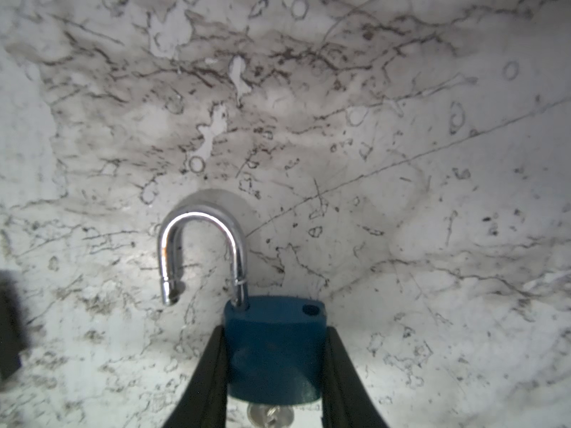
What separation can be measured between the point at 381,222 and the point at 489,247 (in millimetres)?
48

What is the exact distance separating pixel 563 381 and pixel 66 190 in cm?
22.8

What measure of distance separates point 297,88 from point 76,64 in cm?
6.9

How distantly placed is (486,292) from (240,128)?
119 mm

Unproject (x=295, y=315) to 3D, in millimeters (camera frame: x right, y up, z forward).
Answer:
(3, -34, 86)

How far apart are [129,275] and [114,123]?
51mm

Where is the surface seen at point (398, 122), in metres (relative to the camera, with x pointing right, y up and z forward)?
(0.039, 0.030, 0.083)

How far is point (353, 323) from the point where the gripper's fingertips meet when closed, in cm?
3.2

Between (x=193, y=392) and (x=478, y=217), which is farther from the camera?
(x=478, y=217)

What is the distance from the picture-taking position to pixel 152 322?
95 millimetres

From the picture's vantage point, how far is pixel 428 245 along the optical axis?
0.096 metres

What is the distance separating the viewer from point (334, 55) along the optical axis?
76 mm

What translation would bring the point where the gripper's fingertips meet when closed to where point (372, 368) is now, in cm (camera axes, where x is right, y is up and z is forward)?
(4.2, -1.7, 1.4)

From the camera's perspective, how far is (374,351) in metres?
0.107

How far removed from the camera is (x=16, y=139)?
0.244 feet

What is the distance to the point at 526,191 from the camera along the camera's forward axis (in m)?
0.094

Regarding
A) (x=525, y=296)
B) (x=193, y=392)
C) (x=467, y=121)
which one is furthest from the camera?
(x=525, y=296)

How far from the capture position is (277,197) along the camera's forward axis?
8.6 centimetres

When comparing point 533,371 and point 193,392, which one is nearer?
point 193,392

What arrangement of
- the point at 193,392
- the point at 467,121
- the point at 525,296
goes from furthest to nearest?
the point at 525,296, the point at 467,121, the point at 193,392

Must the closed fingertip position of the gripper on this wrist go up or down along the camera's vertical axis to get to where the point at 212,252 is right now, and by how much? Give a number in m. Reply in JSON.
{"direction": "up", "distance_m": 0.034}

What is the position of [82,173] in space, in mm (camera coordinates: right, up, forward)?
(-68, 13, 79)

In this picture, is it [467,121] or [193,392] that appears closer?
[193,392]

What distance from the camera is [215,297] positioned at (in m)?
0.094

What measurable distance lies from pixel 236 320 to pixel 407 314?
0.071 metres

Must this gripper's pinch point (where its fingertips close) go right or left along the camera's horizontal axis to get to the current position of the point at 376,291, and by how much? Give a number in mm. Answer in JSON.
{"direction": "right", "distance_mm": 40}

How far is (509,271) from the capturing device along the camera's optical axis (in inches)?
4.03
